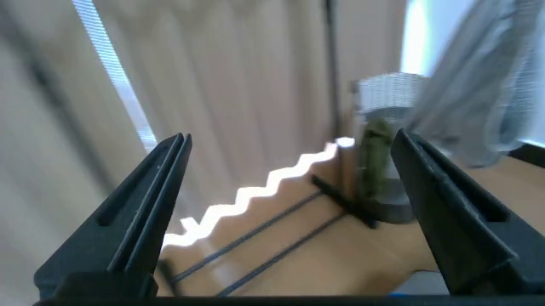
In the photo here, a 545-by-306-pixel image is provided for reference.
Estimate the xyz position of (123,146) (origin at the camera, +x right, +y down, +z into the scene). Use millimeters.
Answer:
(-485, -20, 927)

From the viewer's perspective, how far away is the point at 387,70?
1.442m

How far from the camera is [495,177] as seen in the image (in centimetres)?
116.2

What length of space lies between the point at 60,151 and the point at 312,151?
3.320ft

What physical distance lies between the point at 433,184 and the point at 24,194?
41.92 inches

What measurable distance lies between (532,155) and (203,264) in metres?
1.445

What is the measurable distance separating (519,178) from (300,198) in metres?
0.911

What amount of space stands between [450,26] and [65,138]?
62.48 inches

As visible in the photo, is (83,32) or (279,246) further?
(279,246)

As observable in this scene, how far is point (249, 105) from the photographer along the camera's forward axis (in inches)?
43.08

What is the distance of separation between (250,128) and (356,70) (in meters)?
0.601

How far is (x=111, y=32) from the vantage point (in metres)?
0.750

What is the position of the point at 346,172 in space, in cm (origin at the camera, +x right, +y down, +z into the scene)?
(37.3, 9.3, 133.2)

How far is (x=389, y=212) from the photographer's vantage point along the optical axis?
39.68 inches

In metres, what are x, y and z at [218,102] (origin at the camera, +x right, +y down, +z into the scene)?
(-0.184, -0.186, 1.029)

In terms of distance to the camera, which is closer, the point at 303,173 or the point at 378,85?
the point at 378,85

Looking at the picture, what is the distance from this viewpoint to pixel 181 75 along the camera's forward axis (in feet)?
2.976

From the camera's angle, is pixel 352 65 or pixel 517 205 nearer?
pixel 517 205

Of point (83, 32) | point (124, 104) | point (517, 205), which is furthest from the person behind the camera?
point (517, 205)

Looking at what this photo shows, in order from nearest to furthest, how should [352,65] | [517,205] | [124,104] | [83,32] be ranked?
[83,32]
[124,104]
[517,205]
[352,65]

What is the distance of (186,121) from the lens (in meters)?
0.996

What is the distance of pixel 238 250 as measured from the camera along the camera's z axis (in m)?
1.090

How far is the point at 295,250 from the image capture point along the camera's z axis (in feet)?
3.439
